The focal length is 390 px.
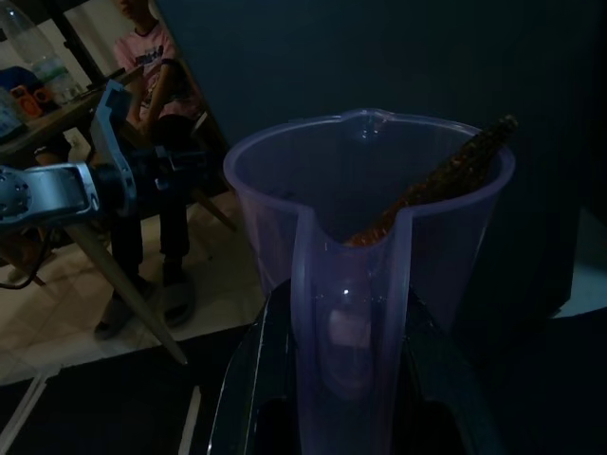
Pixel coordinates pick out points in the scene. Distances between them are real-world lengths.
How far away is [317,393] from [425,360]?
1.08 inches

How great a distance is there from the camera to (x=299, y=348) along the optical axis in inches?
2.95

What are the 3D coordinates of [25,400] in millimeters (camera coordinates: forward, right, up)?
(1280, -947, -599)

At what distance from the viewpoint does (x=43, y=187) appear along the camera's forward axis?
0.324m

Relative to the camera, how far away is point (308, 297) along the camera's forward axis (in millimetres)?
76

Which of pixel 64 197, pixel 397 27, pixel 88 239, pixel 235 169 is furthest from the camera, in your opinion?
pixel 88 239

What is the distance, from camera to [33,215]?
319mm

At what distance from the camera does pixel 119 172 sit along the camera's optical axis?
0.357 meters

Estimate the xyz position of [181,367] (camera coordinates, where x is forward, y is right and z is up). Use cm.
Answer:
(115.6, -37.5, -43.8)

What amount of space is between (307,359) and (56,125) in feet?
3.532

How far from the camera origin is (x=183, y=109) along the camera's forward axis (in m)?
1.281

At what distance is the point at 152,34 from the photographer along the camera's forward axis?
52.45 inches

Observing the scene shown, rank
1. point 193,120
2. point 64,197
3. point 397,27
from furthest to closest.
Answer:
point 193,120
point 397,27
point 64,197

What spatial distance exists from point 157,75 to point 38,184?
1.129 metres

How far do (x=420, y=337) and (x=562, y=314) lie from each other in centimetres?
97.9

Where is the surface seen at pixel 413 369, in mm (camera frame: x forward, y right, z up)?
(66, 19, -25)

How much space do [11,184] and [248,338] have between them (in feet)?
1.086

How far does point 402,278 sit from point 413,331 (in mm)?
10

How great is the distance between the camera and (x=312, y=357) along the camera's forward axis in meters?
0.078

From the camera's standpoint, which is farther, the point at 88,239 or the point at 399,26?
the point at 88,239

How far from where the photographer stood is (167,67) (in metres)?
1.236

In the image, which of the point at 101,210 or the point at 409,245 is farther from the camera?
the point at 101,210

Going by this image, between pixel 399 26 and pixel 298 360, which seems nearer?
pixel 298 360
